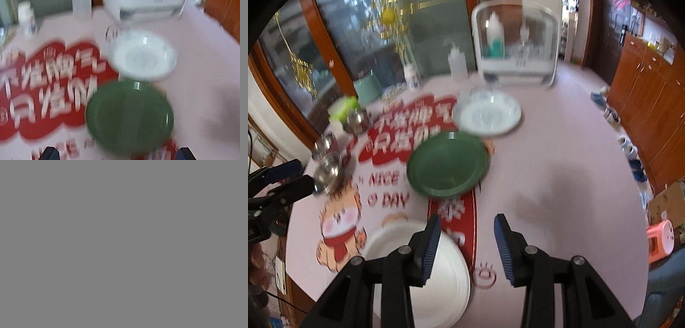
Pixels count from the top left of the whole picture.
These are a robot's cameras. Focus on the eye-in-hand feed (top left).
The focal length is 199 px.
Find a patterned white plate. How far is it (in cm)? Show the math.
Position in the image: (142, 57)
Edge pixels: (106, 49), (177, 61)
Size in the image = sqrt((177 - 106)^2 + (61 - 49)^2) = 72 px
Real size: about 18.0 cm
Depth = focal length * real size / size in the image = 199 * 18.0 / 72 = 49.8 cm
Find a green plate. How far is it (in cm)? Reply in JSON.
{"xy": [129, 117], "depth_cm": 39.6}
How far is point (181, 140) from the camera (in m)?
0.38
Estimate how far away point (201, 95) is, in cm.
44.3
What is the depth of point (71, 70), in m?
0.47
